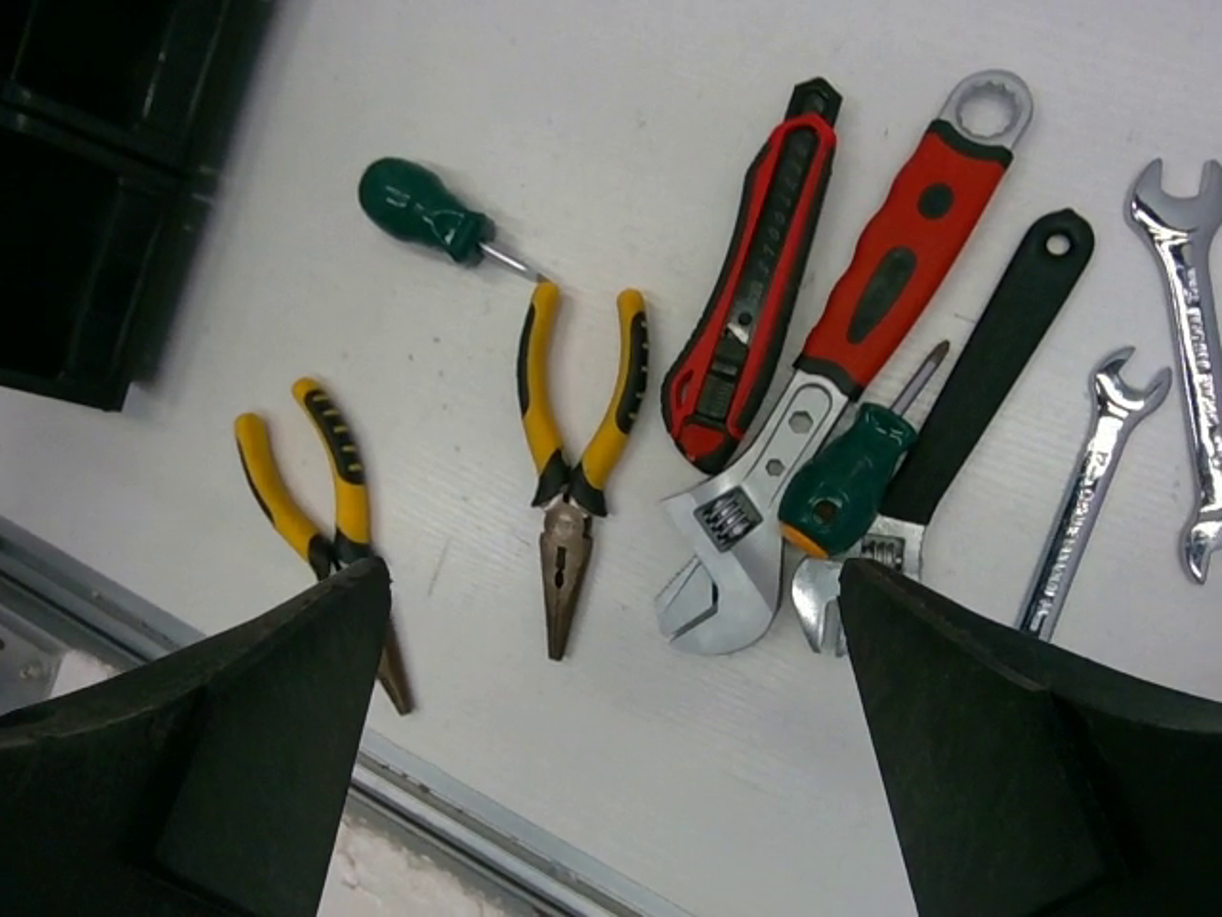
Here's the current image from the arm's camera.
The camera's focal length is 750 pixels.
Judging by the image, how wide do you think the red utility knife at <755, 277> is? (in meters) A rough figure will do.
Maybe 0.03 m.
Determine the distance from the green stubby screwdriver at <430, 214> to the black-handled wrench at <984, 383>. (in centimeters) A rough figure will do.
Around 24 cm, point to point.
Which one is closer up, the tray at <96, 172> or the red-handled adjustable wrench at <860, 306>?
The red-handled adjustable wrench is nearer.
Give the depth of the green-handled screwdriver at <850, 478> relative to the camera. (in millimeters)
That's 271 mm.
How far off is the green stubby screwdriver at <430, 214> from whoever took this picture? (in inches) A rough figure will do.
I'd say 13 in.
